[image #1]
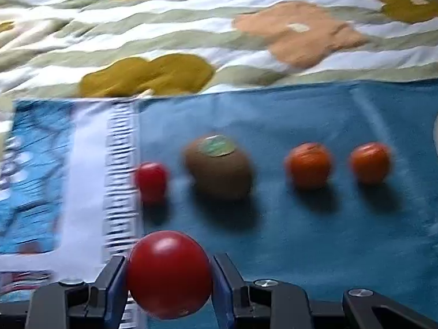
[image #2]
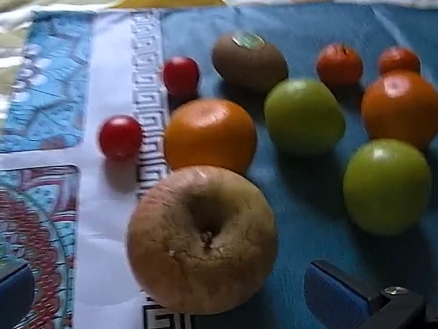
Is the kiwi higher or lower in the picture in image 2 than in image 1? higher
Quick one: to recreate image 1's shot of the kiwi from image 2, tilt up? yes
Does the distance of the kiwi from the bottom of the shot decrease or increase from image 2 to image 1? decrease
